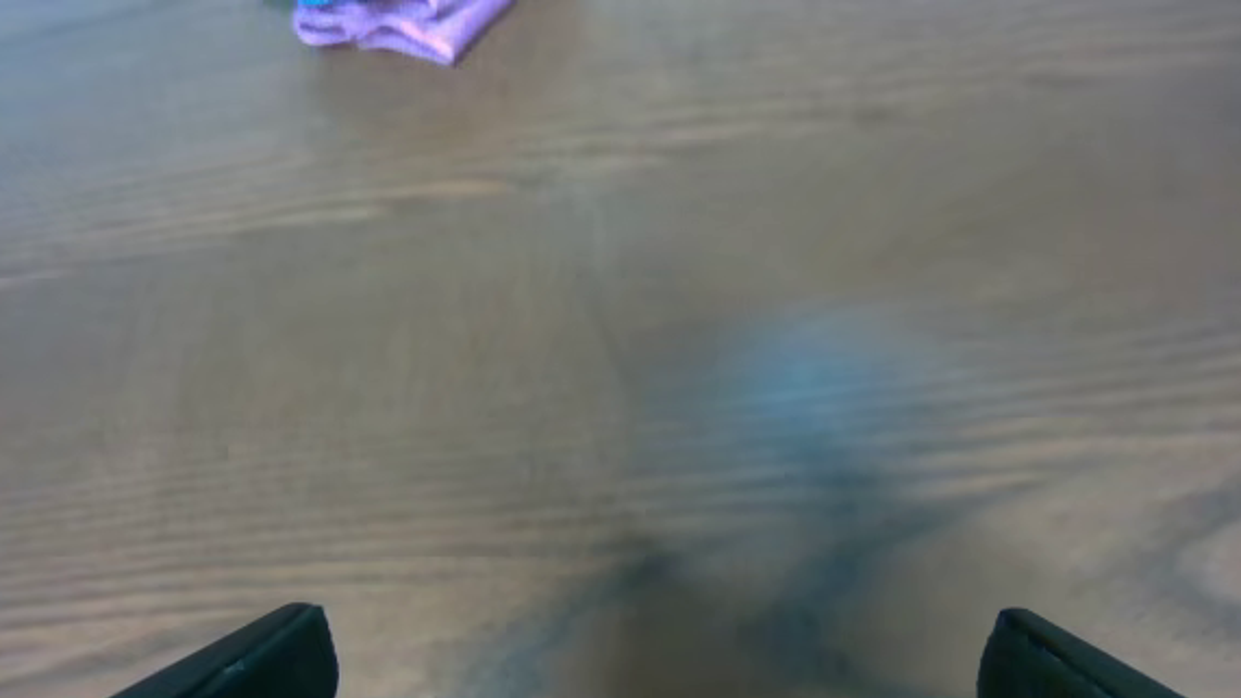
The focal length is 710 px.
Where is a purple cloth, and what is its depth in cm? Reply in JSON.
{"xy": [435, 33], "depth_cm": 37.6}
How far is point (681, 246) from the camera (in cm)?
29.8
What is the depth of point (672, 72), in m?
0.358
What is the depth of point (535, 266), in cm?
30.2
